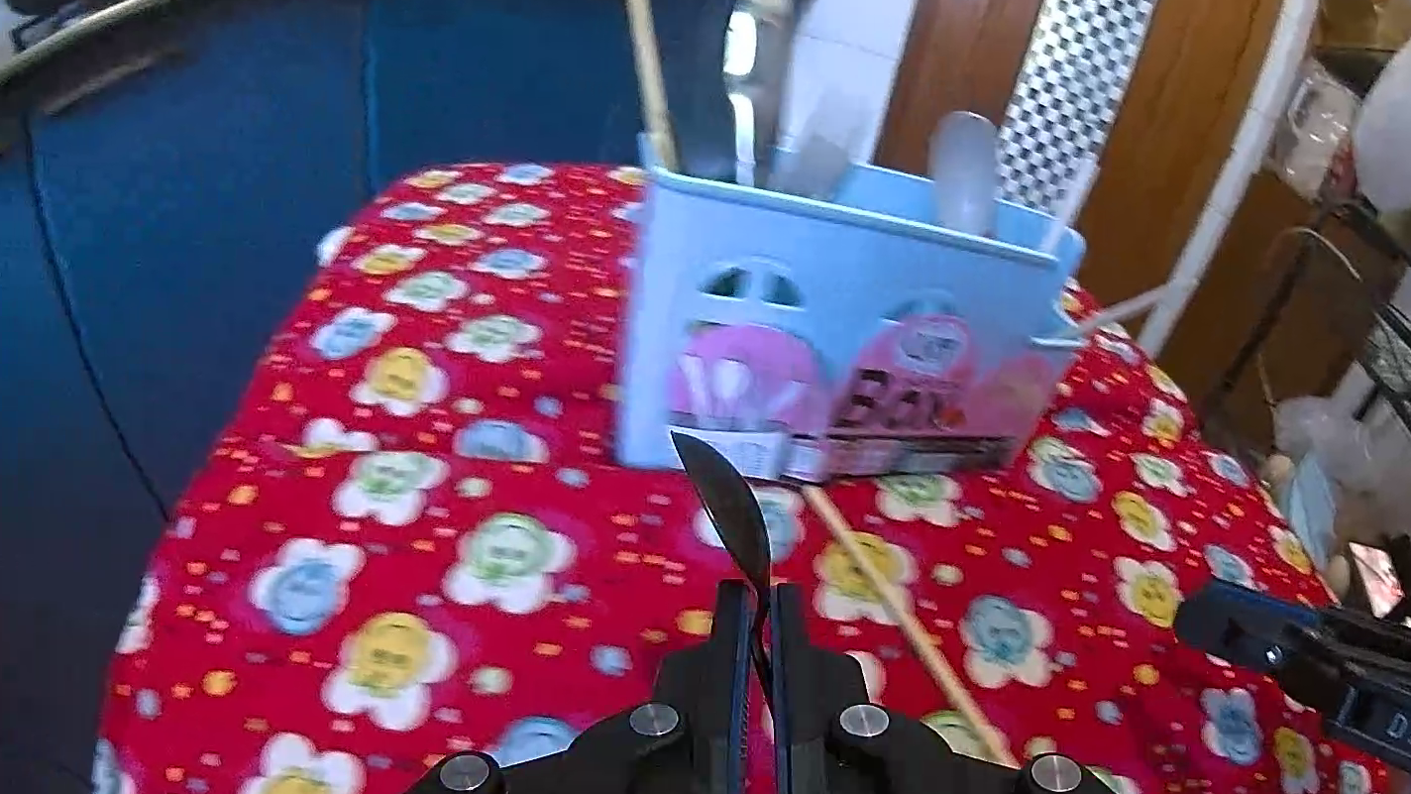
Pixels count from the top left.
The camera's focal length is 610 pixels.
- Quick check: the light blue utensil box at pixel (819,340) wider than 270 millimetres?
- No
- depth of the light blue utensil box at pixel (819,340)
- About 200 millimetres from the camera.
